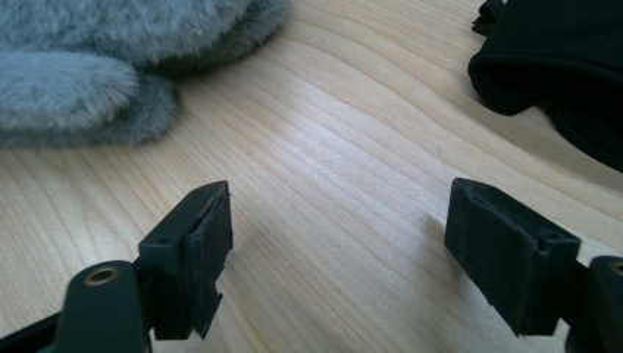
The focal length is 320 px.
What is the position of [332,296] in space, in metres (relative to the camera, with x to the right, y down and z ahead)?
(0.007, 0.037, 0.099)

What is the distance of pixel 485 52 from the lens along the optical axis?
0.386 ft

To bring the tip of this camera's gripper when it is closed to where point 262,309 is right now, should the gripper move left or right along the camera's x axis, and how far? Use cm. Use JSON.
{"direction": "left", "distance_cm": 2.4}

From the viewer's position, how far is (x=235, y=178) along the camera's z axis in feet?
0.391

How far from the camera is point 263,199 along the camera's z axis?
115 mm

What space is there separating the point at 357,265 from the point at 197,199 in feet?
0.178

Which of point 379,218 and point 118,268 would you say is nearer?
point 118,268

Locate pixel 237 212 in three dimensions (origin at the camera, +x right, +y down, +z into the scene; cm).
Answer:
(-2.6, 1.3, 11.3)

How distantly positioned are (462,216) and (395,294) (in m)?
0.033

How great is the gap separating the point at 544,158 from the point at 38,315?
18.0 centimetres

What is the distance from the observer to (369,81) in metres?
0.138

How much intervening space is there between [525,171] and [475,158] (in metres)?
0.018

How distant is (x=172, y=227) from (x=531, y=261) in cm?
7.2

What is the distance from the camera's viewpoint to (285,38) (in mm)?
153

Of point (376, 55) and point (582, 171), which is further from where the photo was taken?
point (376, 55)

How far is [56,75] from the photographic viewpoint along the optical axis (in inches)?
4.18

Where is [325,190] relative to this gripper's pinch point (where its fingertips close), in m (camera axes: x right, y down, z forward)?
(-0.004, -0.001, 0.003)

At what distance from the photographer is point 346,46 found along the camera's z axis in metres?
0.149

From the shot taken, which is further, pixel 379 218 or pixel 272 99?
pixel 272 99

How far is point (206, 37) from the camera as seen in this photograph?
0.120 meters

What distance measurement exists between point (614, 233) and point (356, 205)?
0.084m

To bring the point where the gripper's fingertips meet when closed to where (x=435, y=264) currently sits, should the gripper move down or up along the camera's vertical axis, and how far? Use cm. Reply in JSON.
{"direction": "down", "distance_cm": 2.2}

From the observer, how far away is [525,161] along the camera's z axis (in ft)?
0.385

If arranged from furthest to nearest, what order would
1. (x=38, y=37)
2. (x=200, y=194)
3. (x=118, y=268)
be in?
(x=38, y=37), (x=200, y=194), (x=118, y=268)

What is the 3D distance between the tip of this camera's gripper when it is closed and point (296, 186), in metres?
0.015

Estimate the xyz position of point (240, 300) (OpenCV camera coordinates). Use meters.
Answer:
(-0.022, 0.039, 0.099)

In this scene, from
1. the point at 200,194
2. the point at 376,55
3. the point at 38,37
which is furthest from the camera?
the point at 376,55
